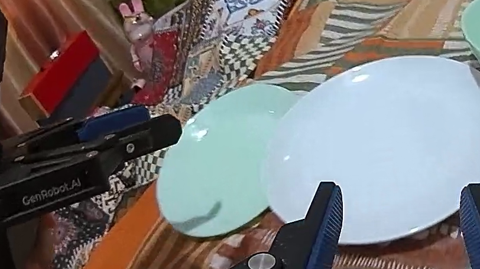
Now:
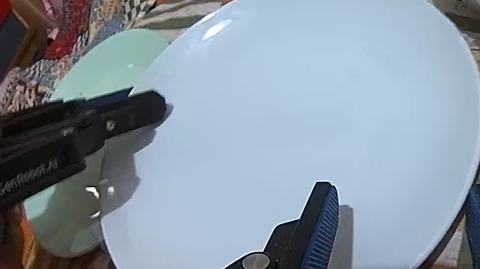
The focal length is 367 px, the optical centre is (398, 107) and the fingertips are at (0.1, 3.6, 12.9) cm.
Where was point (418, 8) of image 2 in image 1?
[469, 74]
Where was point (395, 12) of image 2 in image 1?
[453, 78]
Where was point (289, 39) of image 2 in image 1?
[384, 103]
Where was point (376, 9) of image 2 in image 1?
[440, 78]
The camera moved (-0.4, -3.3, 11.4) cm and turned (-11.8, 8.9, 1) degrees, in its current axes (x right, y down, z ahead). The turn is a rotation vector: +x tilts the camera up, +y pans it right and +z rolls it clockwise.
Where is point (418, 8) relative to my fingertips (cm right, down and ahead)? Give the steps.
In image 1: (469, 74)
Lens distortion: too large to triangulate
Depth ≈ 16.3 cm
Right of the camera = (x - centre x) × depth / focal length = (418 - 398) × 16.3 / 367 = 0.9 cm
Down from the camera = (y - centre y) × depth / focal length = (8 - 107) × 16.3 / 367 = -4.4 cm
Offset = (right, down, depth) - fingertips = (0.9, -4.4, 16.3) - (0.1, 3.6, 12.9) = (0.8, -8.0, 3.4) cm
Would closing now pinch that exact spot? no
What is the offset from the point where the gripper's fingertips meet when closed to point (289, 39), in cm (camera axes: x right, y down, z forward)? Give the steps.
In image 1: (384, 103)
Lens distortion: too large to triangulate
Depth ≈ 17.7 cm
Right of the camera ≈ -5.5 cm
Down from the camera ≈ -3.4 cm
Offset = (right, down, depth) - fingertips = (-5.5, -3.4, 17.7) - (0.1, 3.6, 12.9) = (-5.6, -7.0, 4.8) cm
Would closing now pinch that exact spot? no
